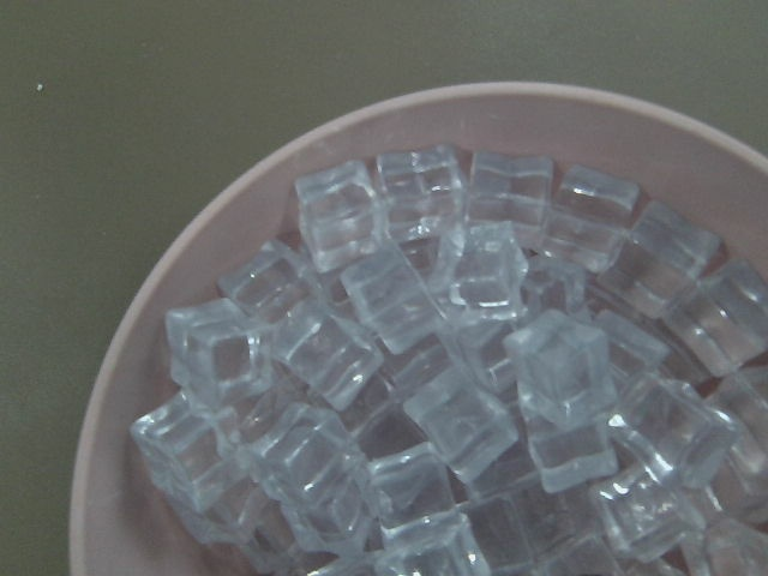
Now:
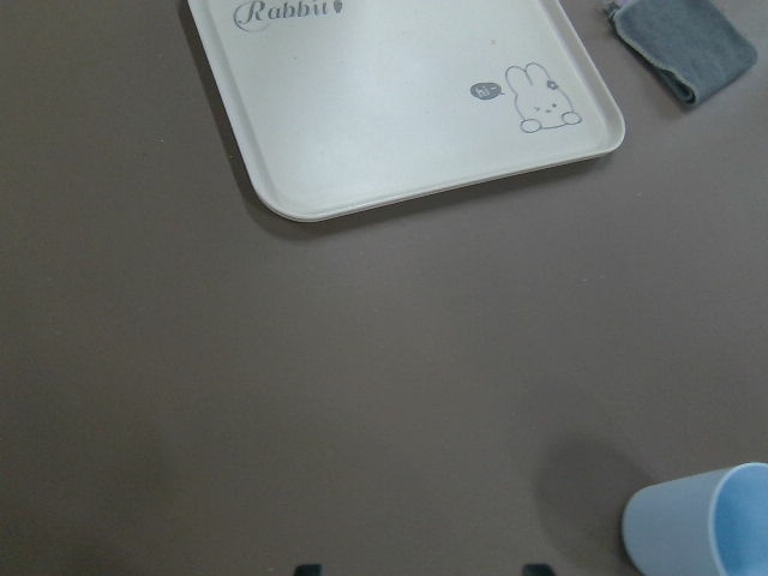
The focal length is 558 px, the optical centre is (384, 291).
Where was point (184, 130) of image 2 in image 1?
out of view
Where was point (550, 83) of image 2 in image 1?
out of view
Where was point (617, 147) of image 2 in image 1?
out of view
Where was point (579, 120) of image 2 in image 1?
out of view
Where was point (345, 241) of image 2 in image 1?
out of view
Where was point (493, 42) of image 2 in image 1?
out of view
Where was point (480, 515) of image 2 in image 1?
out of view
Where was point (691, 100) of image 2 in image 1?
out of view
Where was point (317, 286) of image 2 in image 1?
out of view
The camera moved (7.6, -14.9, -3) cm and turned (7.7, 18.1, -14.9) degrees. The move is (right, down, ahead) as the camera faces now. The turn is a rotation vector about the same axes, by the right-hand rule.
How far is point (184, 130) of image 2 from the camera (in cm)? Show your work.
Match in image 1: out of view, so can't triangulate
Depth by eye ≈ 36.4 cm
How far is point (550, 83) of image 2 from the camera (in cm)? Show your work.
Match in image 1: out of view, so can't triangulate
Depth by eye ≈ 46.3 cm
